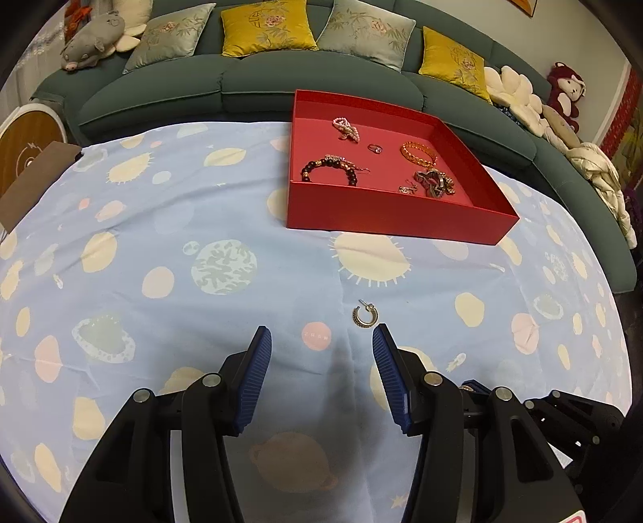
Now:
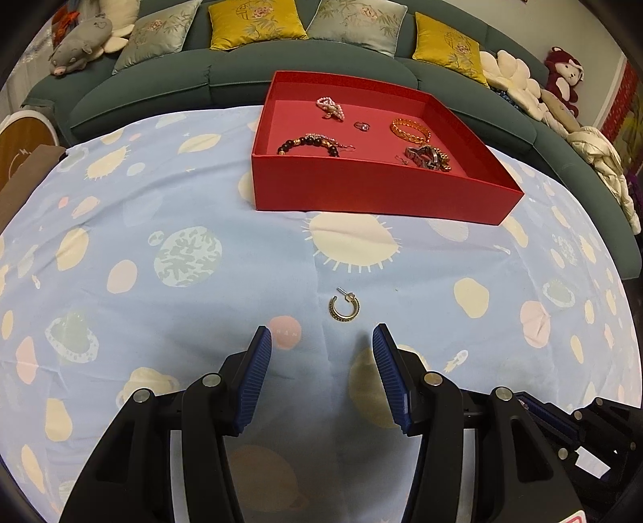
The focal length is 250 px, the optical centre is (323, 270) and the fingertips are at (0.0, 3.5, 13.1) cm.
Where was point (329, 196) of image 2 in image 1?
[350, 219]
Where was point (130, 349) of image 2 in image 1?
[171, 350]
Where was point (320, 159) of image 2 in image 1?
[349, 189]
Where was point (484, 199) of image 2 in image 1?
[483, 223]
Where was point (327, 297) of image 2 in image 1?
[351, 306]
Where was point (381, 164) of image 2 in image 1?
[397, 194]
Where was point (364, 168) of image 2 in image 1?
[382, 197]
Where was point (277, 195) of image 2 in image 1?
[307, 216]
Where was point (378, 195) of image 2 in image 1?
[393, 220]
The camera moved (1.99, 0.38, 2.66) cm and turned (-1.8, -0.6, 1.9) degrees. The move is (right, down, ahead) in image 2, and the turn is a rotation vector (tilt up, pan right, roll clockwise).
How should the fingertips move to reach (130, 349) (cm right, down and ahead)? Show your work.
In image 1: (171, 350)
Lens distortion: too large to triangulate
Estimated depth ≈ 11.3 cm
Right of the camera ≈ -11.8 cm
Down from the camera ≈ 4.8 cm
From the fingertips = (right, down, depth) - fingertips = (-11.8, 4.8, 11.3) - (0.0, 3.5, 13.1) = (-11.8, 1.3, -1.8) cm
Between the fingers? no
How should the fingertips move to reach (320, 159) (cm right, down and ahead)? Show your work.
In image 1: (349, 189)
Lens distortion: small
Without the rotation = (349, 189) rotated by (1.8, 0.6, -1.9) degrees = (349, 179)
Parallax in x = 349 - 320 = 29 px
Pixels from centre = 349 - 323 = 26 px
Depth = (focal length × move right - pixels from centre × move ahead) / parallax = (250 × 1.99 - 26 × 2.66) / 29 = (497.5 - 69.16) / 29 = 428.34 / 29 = 14.8 cm
Right of the camera ≈ -0.1 cm
Down from the camera ≈ -7.1 cm
From the fingertips = (right, down, depth) - fingertips = (-0.1, -7.1, 14.8) - (0.0, 3.5, 13.1) = (-0.1, -10.6, 1.7) cm
Between the fingers? no
